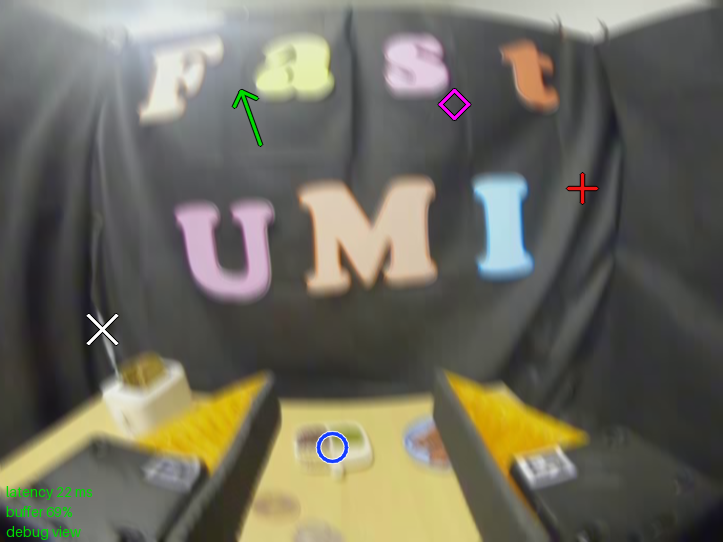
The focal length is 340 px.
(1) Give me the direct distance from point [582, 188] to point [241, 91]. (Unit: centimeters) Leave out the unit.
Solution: 107.2
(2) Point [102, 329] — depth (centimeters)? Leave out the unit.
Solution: 95.0
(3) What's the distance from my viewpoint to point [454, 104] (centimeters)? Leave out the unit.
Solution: 85.2
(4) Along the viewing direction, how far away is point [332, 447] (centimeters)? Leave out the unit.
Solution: 63.1
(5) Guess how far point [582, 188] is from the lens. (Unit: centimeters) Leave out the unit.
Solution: 83.2
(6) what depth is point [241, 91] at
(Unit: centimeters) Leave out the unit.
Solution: 85.5
